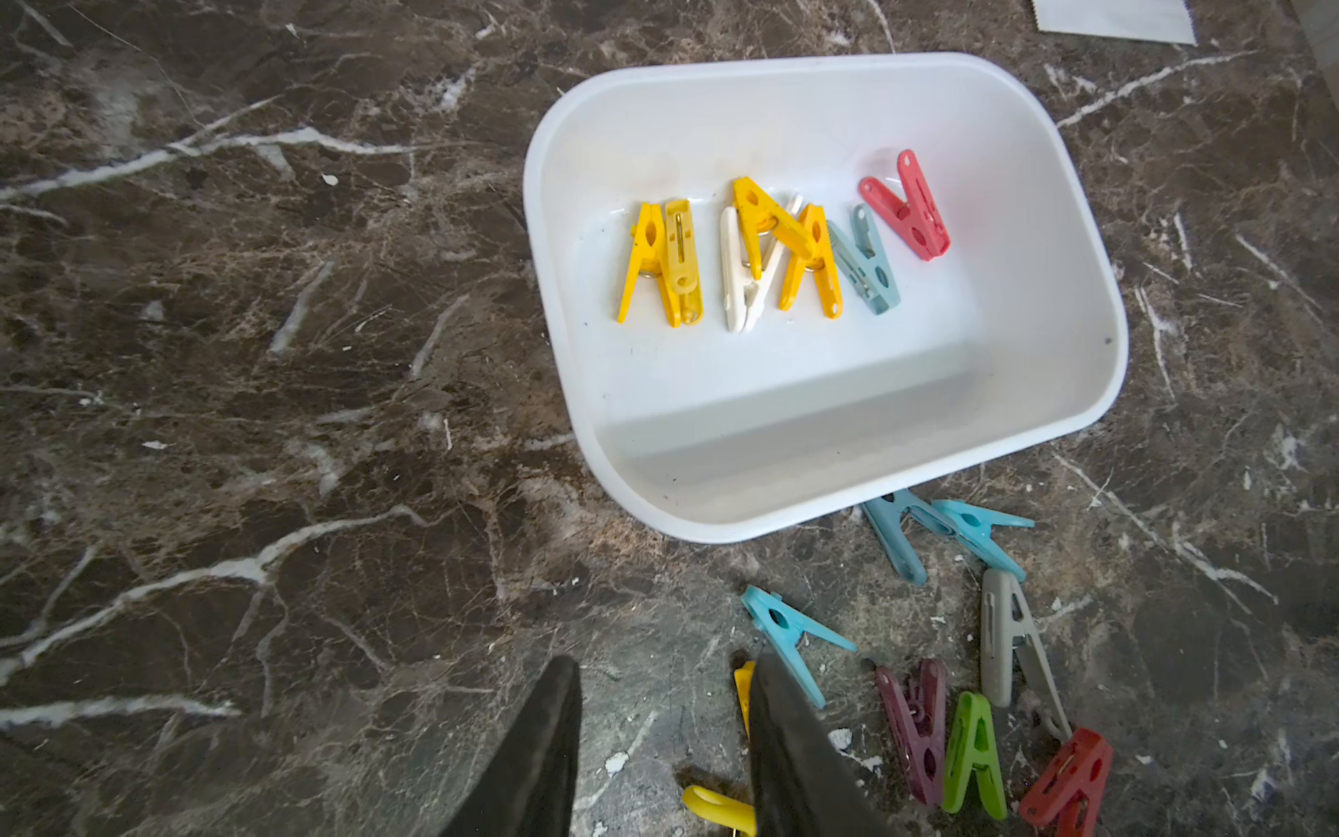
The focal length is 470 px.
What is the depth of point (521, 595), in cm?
19.4
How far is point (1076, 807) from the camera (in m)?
0.227
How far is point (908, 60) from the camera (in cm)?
20.1
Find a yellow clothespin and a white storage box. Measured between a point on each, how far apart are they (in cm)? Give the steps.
Yellow clothespin: pixel (764, 216), depth ≈ 22.4 cm
White storage box: pixel (736, 434), depth ≈ 22.3 cm
Offset across the image ≈ 9.8 cm
Depth offset = 22.4 − 22.3 = 0.1 cm
Distance = √(offset across the image² + depth offset²) = √(9.8² + 0.1²) = 9.8 cm
